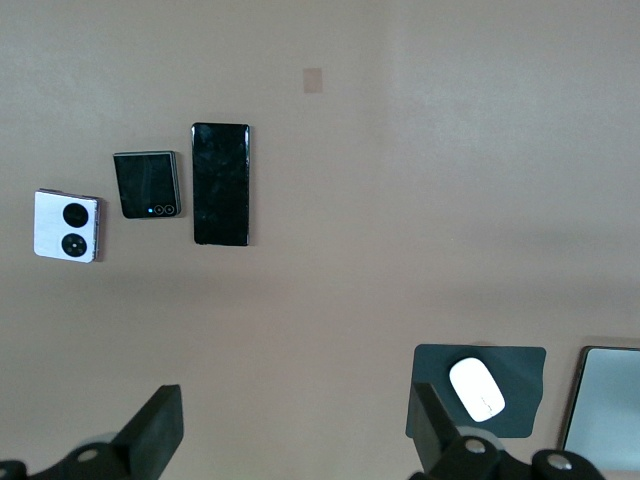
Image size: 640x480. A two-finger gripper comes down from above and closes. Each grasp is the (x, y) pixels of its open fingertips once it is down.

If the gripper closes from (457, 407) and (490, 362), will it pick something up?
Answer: Yes

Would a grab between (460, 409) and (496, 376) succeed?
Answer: Yes

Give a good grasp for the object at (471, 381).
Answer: [[451, 397], [496, 372]]

